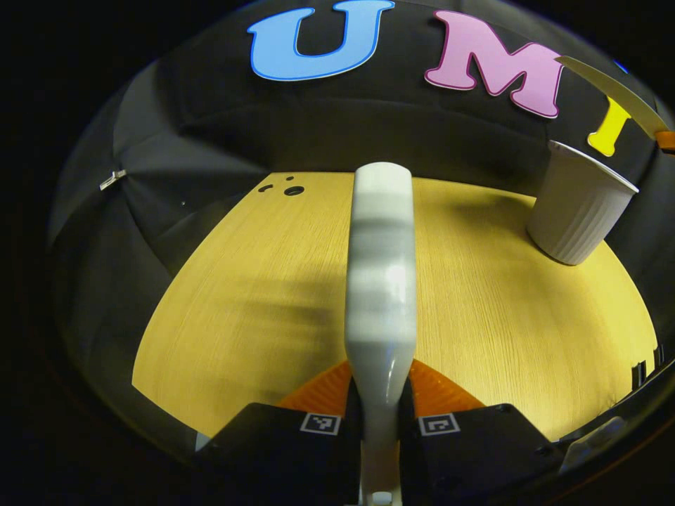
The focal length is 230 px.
Q: The point at [470, 275] is less than 700 mm from camera, true?
A: yes
Q: Give me the direct distance from the point at [444, 399] to the point at [337, 400]. (Unit: millimetres) Answer in a sentence.
A: Going straight from the point at [444, 399] to the point at [337, 400] covers 52 mm.
Q: Range to the point at [299, 378]? (Unit: millimetres) Answer in a sentence.
A: Relative to the camera, the point at [299, 378] sits at a depth of 221 mm.
Q: How far into the scene is the point at [444, 399], counting from the camera? (Unit: millimetres) Answer in a sentence.
A: Seen from the camera, the point at [444, 399] lies at a depth of 77 mm.
Q: Estimate how far from the lens the point at [308, 242] is. (Unit: millimetres) Answer in a sentence.
A: The estimated depth of the point at [308, 242] from the camera is 402 mm.
